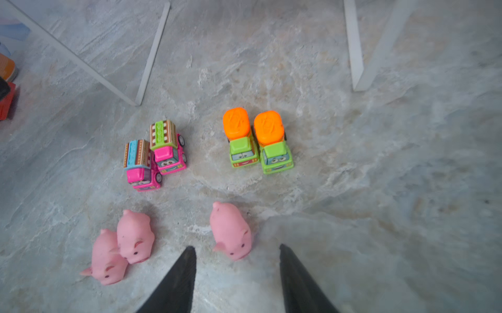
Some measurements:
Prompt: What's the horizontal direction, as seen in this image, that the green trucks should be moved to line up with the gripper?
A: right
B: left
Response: B

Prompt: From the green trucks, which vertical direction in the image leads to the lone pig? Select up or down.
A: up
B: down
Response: B

